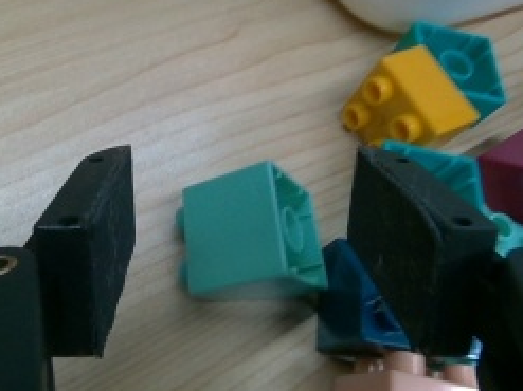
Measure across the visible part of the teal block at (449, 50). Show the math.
True size: about 4.1 cm
Edges: (416, 23), (504, 96)
Size in the image = sqrt((504 - 416)^2 + (96 - 23)^2) = 114 px
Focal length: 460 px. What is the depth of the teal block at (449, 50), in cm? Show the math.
Depth = focal length * true size / size in the image = 460 * 4.1 / 114 = 16.5 cm
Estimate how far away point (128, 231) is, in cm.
9.7
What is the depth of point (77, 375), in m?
0.12
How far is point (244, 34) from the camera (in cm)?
18.7
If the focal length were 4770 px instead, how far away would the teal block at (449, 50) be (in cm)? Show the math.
Depth = focal length * true size / size in the image = 4770 * 4.1 / 114 = 171.6 cm
